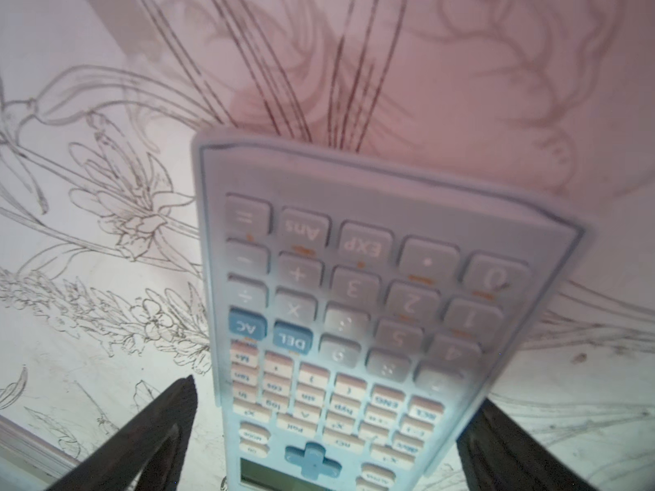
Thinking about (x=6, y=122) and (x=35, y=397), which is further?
(x=35, y=397)

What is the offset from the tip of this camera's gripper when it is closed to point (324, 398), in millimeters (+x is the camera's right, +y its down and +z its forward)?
(2, -7, -13)

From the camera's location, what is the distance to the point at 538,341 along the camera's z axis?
0.256 feet

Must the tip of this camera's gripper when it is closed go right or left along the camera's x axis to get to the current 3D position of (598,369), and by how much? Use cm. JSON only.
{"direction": "right", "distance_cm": 7.8}

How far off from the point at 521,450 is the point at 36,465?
1.244 feet

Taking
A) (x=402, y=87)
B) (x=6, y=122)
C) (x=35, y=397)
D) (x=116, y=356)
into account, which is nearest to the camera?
(x=402, y=87)

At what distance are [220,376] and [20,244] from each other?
0.312 ft

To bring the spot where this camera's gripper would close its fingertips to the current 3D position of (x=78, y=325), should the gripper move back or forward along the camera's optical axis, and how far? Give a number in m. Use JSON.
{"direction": "forward", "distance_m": 0.028}

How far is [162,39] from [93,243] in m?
0.072

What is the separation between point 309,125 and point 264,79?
0.013 m

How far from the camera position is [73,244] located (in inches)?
3.86

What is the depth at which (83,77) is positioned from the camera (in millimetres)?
68

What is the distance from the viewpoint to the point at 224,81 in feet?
0.203

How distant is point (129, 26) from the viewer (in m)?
0.060

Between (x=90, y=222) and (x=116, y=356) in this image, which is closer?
(x=90, y=222)

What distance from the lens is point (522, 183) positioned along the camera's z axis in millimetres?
60

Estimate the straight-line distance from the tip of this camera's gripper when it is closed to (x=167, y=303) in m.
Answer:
0.065

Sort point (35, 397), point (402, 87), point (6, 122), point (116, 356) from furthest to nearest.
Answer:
point (35, 397) → point (116, 356) → point (6, 122) → point (402, 87)

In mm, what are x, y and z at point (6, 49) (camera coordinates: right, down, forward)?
(-83, -48, 68)

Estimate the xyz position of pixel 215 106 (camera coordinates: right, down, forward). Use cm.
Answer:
(-2.7, -3.1, 6.5)

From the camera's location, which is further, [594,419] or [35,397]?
[35,397]

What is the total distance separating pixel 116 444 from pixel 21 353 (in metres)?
0.148

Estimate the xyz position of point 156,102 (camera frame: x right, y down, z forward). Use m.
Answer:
(-0.043, -0.033, 0.067)

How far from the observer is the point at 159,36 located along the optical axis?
0.060m

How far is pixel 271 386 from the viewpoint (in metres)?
0.084

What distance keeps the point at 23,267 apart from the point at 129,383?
68mm

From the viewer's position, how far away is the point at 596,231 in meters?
0.062
